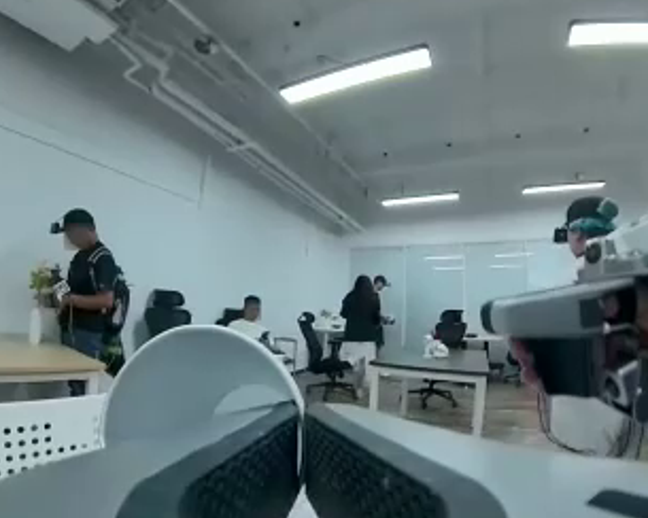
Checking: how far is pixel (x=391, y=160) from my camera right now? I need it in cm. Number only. 537.9
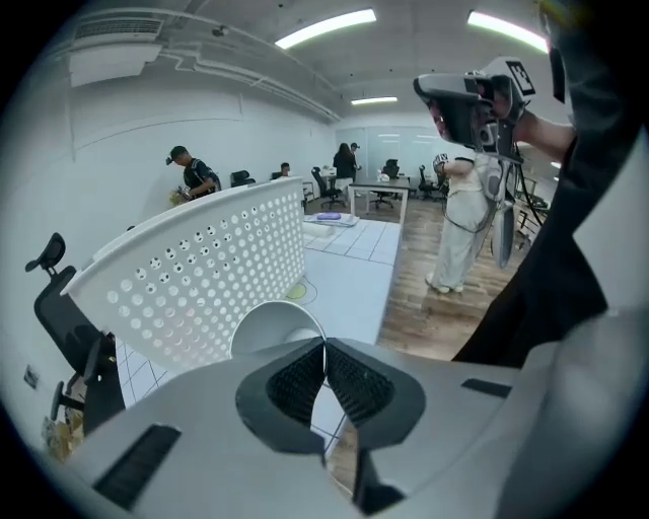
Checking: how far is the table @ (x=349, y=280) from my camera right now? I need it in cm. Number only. 33.5
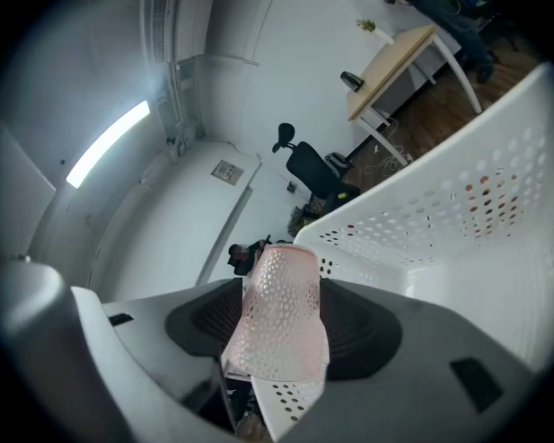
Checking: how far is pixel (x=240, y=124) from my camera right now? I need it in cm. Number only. 228.2
